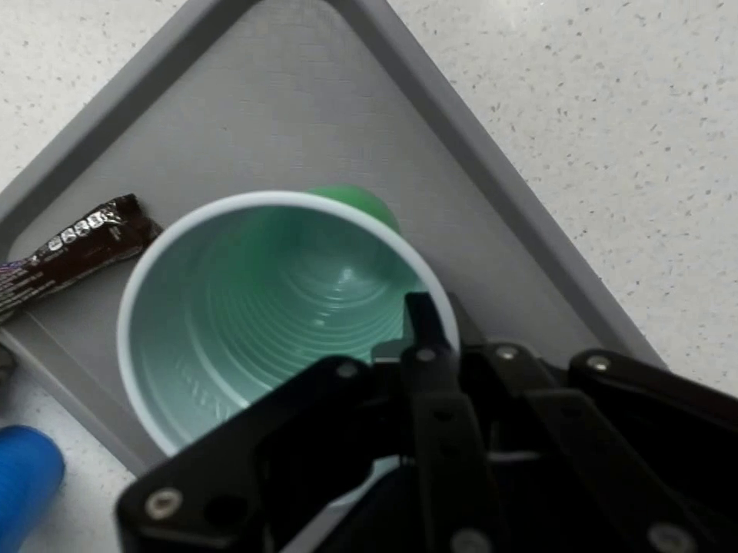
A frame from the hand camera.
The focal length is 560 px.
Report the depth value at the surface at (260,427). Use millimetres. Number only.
101

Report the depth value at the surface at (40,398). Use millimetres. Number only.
367

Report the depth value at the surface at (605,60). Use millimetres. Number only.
304

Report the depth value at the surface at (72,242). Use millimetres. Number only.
303

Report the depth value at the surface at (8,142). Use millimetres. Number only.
317

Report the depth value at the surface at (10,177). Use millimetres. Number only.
323

